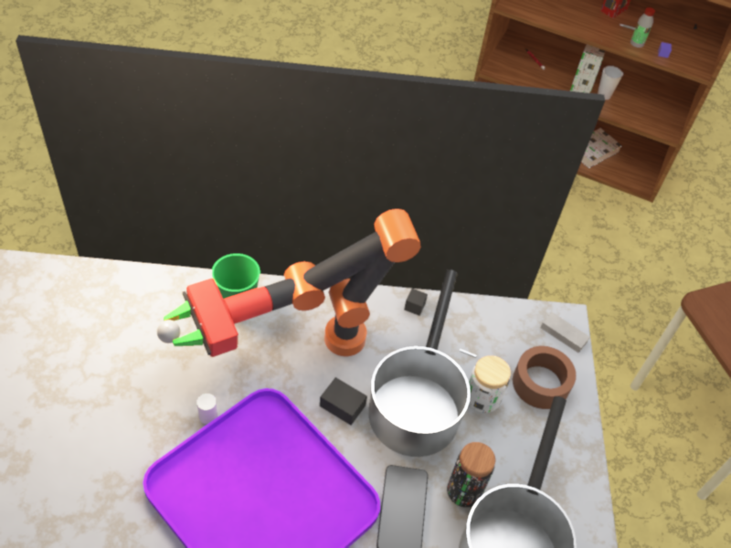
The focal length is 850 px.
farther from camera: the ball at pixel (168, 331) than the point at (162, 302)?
No

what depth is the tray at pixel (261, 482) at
1.42 m

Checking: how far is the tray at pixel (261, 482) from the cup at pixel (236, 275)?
0.41 m

